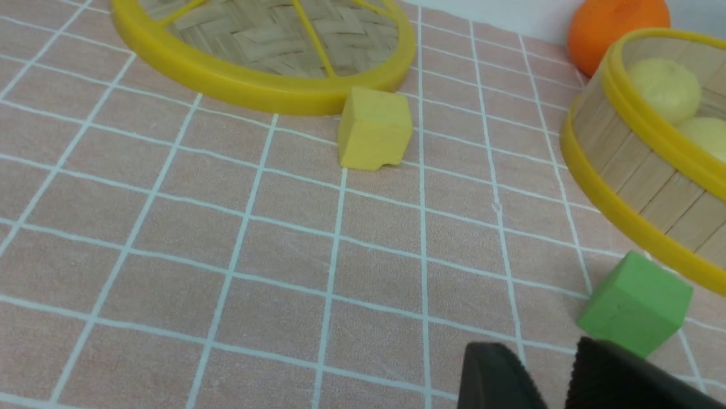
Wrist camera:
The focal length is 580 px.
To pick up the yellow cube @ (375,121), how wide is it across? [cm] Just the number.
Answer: 4.2
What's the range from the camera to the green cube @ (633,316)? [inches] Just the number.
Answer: 11.1
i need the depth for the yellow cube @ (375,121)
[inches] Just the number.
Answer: 12.8
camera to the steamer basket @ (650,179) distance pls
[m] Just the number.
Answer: 0.342
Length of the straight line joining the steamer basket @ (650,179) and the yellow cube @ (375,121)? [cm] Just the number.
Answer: 16.7
